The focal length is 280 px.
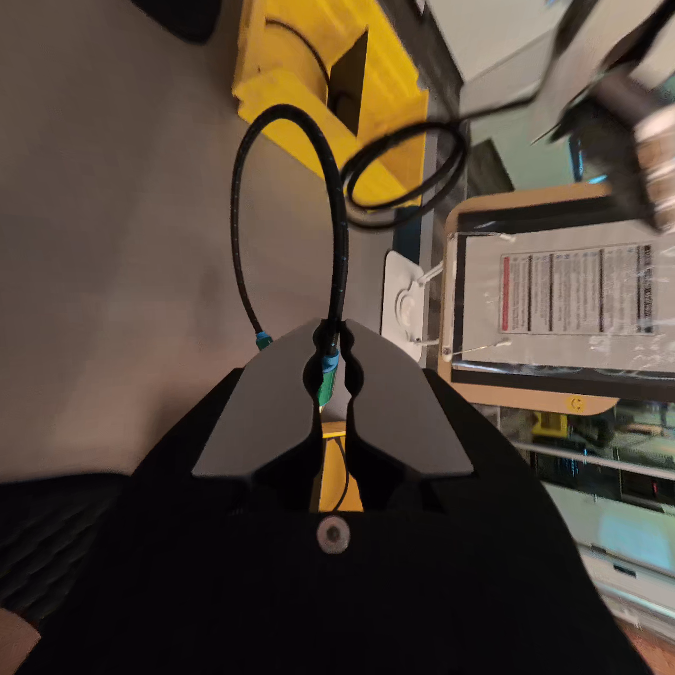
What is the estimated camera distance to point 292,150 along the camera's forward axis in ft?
1.286

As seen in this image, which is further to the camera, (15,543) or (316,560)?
(15,543)

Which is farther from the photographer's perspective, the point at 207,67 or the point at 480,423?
the point at 207,67

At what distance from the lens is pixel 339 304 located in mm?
131

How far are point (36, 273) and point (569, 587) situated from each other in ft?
1.118

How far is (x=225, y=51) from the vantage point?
0.337 metres

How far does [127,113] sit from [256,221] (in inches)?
5.88

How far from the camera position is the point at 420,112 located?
491mm

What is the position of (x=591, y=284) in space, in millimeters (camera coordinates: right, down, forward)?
(359, -75, 400)

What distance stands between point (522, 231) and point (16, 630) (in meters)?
0.685

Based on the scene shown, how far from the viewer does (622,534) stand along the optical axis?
3.084 metres

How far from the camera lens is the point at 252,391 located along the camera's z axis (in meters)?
0.087

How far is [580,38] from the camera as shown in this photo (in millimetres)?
149

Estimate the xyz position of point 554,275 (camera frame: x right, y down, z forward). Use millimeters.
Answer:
(323, -93, 420)

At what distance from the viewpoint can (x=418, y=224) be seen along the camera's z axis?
67.8 cm

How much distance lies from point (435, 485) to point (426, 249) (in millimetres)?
719

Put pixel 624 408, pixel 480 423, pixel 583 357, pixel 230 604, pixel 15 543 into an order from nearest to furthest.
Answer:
pixel 230 604 < pixel 480 423 < pixel 15 543 < pixel 583 357 < pixel 624 408
